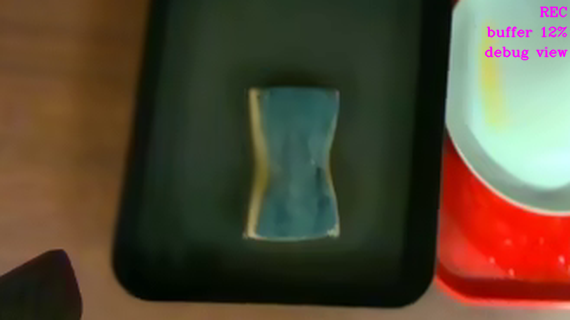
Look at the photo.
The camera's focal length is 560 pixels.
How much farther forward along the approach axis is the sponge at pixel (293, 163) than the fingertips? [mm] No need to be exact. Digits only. 211
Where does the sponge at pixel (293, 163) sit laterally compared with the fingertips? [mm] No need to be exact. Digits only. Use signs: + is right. -39
